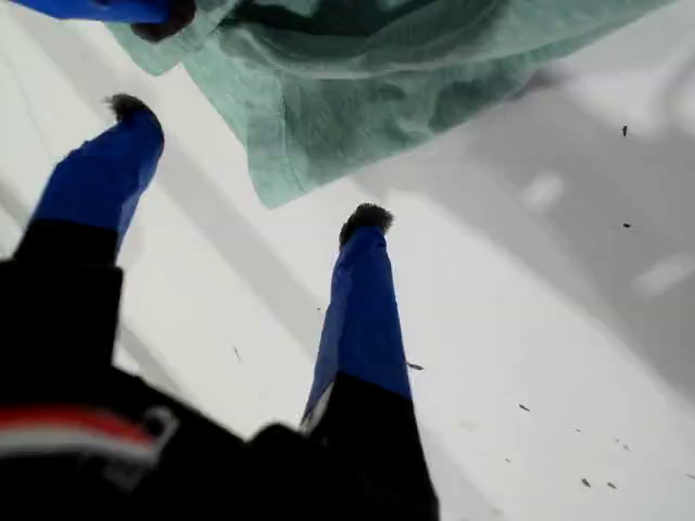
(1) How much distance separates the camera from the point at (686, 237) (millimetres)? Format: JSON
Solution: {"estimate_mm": 135}
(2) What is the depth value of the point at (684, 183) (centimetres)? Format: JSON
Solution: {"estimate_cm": 12.8}
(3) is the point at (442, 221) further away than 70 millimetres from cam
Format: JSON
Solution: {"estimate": true}
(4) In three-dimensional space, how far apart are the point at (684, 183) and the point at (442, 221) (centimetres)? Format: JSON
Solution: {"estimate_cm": 6.3}
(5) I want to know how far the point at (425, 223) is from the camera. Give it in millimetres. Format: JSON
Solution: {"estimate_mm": 169}
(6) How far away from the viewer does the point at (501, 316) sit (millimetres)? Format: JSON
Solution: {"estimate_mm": 175}
